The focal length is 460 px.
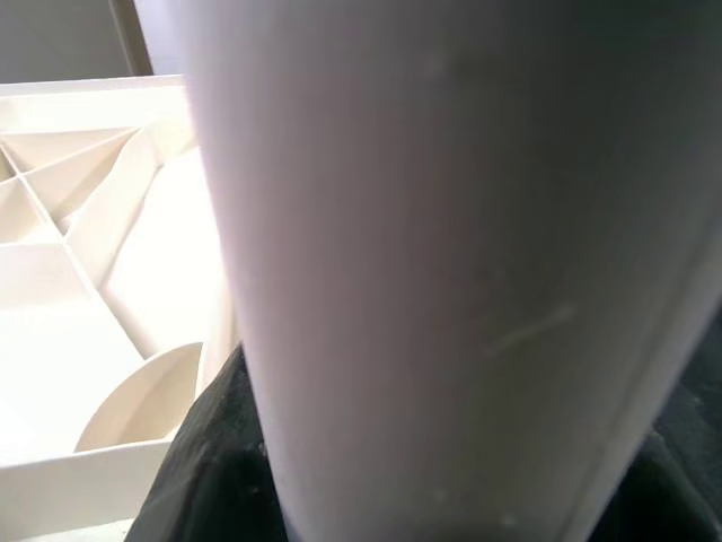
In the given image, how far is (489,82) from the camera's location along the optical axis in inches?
1.72

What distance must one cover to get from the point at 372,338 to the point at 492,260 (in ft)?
0.06

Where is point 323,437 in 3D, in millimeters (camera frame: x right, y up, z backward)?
(-5, -24, -64)

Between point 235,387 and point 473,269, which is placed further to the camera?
point 235,387

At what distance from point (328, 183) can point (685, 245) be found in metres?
0.04

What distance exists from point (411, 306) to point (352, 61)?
0.03 meters

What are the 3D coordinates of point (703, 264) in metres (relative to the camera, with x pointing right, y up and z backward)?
(0.044, 0.000, -0.058)

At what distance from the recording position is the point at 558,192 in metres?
0.04

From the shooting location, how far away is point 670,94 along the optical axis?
45 millimetres

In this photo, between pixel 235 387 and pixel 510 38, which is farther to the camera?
pixel 235 387

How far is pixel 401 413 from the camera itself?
0.06m

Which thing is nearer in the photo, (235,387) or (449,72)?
(449,72)

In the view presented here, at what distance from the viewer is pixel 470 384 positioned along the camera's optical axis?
0.06m

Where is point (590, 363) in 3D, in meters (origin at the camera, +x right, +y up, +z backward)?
(0.028, -0.012, -0.056)

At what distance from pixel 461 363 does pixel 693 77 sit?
3.8 centimetres

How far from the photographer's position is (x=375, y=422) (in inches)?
2.41

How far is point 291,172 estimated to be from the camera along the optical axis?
0.05 m

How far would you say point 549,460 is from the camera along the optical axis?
62mm

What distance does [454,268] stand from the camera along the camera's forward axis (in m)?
0.05

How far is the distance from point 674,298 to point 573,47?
0.04 meters
